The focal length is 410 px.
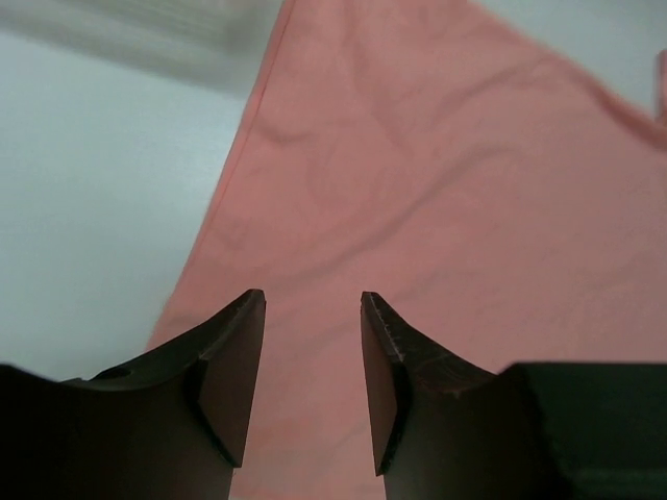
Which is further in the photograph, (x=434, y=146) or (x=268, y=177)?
(x=434, y=146)

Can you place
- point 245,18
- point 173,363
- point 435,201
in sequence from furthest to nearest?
1. point 435,201
2. point 245,18
3. point 173,363

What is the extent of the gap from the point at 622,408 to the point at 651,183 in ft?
1.603

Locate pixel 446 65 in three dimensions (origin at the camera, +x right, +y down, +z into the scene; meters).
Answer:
(0.103, -0.161, 0.347)

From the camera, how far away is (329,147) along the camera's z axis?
0.318 meters

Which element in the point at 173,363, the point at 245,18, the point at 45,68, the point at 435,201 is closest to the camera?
the point at 173,363

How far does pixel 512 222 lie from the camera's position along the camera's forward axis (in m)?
0.361

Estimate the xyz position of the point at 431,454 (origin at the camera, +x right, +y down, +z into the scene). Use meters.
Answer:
(0.016, 0.031, 0.062)

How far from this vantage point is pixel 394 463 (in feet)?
0.270

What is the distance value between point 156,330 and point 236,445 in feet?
0.636

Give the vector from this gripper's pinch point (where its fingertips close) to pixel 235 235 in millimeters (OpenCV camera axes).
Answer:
(-60, -30, 148)

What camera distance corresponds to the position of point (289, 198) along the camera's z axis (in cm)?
30.9

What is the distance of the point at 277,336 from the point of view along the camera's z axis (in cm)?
30.3

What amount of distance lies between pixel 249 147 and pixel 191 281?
107mm

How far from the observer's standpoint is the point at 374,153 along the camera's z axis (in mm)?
328

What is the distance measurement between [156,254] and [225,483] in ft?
0.692

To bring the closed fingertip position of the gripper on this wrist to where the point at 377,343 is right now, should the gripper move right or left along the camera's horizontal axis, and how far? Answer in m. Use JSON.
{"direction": "right", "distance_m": 0.019}

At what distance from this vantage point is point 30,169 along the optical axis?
0.867 ft

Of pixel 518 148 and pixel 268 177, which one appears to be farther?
pixel 518 148

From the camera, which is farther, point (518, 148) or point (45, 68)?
point (518, 148)

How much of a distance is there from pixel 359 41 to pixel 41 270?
0.287 meters

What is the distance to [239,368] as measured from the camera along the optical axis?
0.114 m

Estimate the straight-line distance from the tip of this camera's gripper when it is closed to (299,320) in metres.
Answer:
0.162

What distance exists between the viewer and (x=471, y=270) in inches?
13.70

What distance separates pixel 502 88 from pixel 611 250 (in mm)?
188

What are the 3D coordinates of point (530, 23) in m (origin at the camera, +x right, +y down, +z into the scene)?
(0.189, -0.212, 0.372)

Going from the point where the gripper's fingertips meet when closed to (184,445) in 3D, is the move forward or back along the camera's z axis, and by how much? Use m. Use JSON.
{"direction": "back", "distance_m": 0.077}
